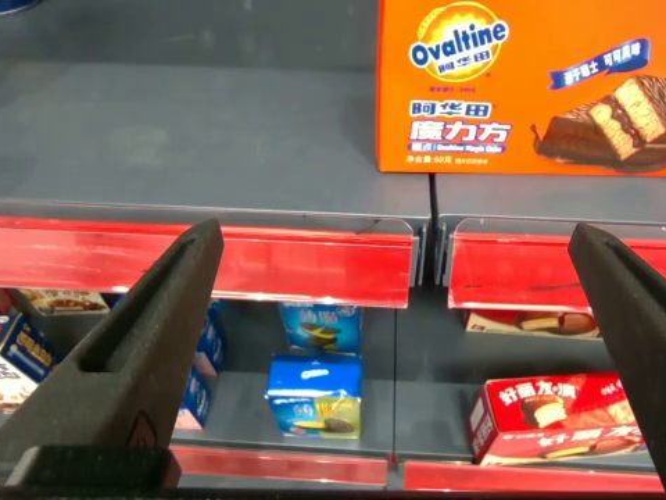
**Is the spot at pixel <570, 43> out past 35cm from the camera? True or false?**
false

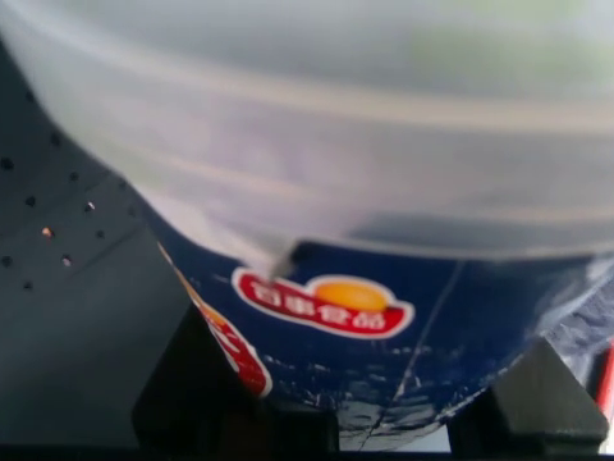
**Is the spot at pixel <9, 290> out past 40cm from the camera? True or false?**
false

